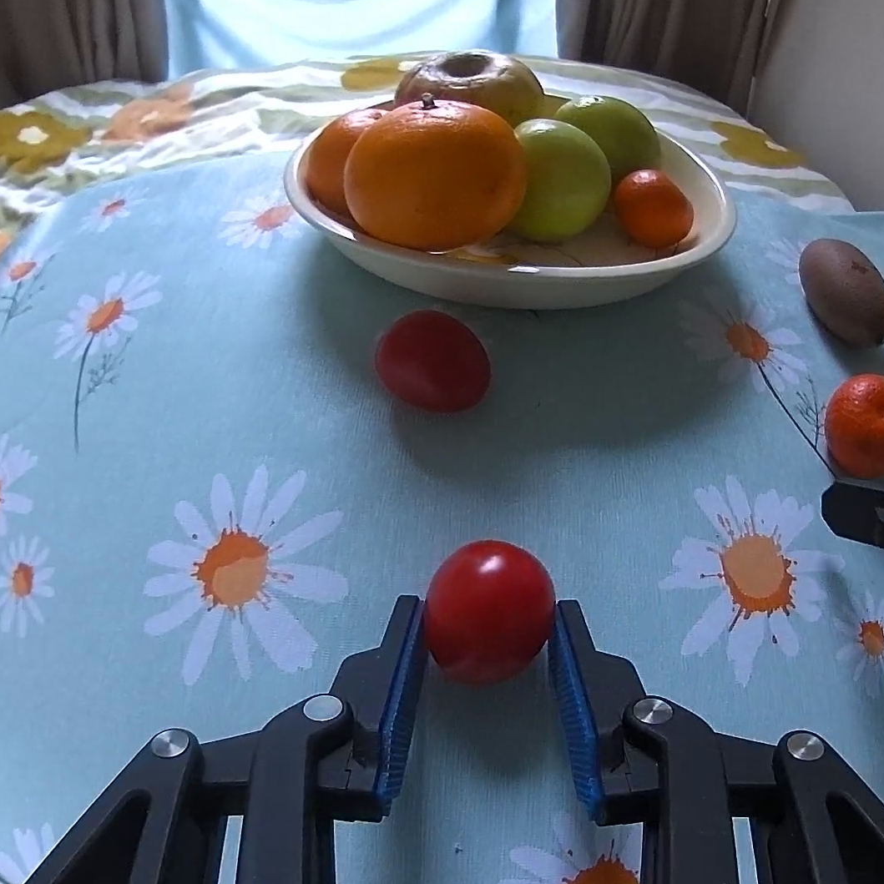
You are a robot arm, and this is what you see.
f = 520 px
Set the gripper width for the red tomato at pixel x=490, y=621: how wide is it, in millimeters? approximately 28 millimeters
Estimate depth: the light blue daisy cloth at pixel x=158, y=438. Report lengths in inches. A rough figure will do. approximately 6 inches
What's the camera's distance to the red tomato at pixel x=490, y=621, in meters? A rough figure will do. approximately 0.10 meters
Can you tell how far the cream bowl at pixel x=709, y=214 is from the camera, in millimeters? approximately 193 millimeters
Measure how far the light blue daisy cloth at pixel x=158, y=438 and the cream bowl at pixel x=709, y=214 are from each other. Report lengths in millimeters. approximately 240 millimeters
